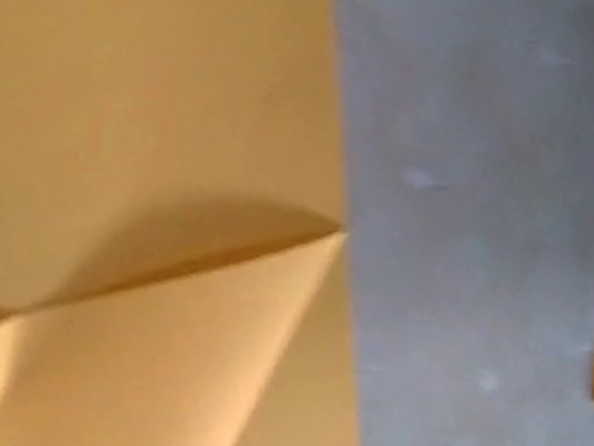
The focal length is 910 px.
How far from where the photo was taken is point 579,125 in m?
0.235

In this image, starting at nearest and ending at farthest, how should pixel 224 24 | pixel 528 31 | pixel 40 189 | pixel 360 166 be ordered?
pixel 40 189 → pixel 224 24 → pixel 360 166 → pixel 528 31

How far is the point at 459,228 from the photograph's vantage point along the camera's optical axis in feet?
0.674

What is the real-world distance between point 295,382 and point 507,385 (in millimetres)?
70

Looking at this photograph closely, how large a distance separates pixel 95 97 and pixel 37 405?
1.93 inches

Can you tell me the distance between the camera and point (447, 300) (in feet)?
0.671

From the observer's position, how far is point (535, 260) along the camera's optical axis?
22.7 cm

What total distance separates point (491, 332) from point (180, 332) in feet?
0.293

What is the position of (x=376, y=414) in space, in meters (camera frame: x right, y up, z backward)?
(0.016, -0.040, -0.192)

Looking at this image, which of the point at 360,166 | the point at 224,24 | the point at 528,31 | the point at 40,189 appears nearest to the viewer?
the point at 40,189

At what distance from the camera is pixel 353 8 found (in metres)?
0.178

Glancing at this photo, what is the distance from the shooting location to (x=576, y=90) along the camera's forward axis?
0.233 metres

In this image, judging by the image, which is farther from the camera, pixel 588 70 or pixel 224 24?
pixel 588 70

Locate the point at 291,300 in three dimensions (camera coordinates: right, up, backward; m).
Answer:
(-0.001, -0.015, -0.172)

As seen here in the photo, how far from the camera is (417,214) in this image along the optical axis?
19.6 centimetres

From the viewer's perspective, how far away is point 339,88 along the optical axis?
0.177 meters

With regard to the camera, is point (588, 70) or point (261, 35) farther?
point (588, 70)

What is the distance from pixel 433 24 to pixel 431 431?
88mm

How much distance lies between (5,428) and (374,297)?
83 millimetres

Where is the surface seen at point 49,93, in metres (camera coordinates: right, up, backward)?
(-0.038, 0.020, -0.135)

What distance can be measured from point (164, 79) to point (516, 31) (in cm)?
9.9

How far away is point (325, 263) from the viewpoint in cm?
17.8

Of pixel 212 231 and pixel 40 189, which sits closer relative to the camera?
pixel 40 189
